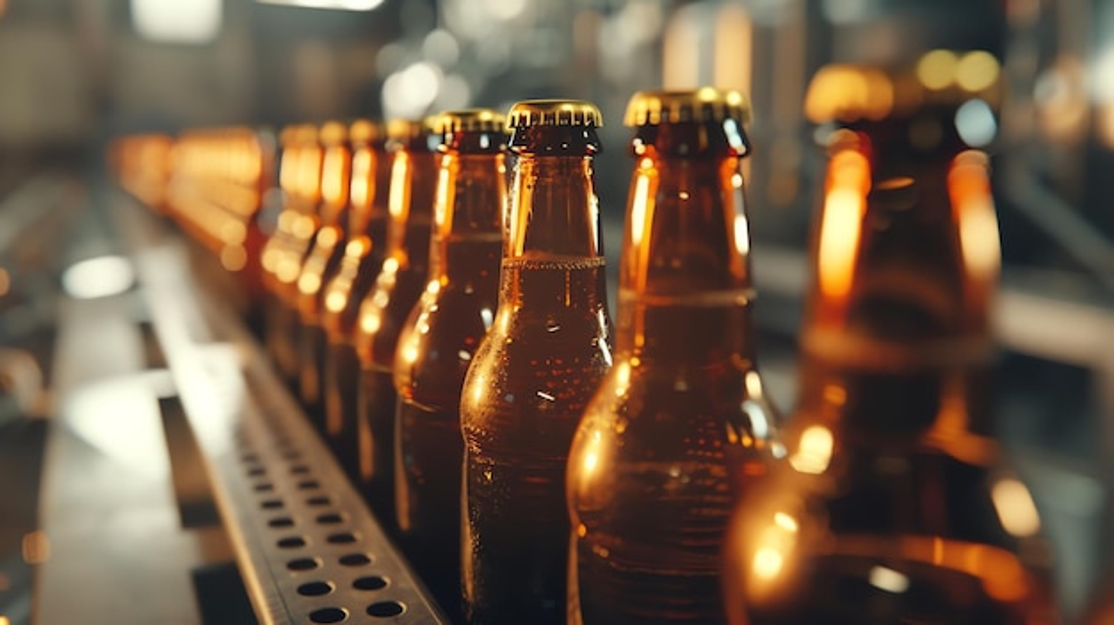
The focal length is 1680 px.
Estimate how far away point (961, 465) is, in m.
0.487
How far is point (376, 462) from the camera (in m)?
0.881
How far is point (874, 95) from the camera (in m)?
0.468
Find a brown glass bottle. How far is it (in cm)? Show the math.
Position in the image: (392, 307)
Edge pixels: (381, 524), (420, 121)
Apparent size = sqrt((420 - 381)**2 + (524 - 121)**2) = 405 px
Real size ~ 21.2 cm
Distance from the camera = focal length * real size / apparent size = 1680 * 21.2 / 405 = 87.9 cm
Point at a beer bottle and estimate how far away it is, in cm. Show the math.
Position in the image: (447, 344)
Edge pixels: (433, 593), (476, 109)
Apparent size = sqrt((476 - 433)**2 + (593 - 109)**2) = 486 px
Real size ~ 22.3 cm
Distance from the camera = focal length * real size / apparent size = 1680 * 22.3 / 486 = 77.1 cm
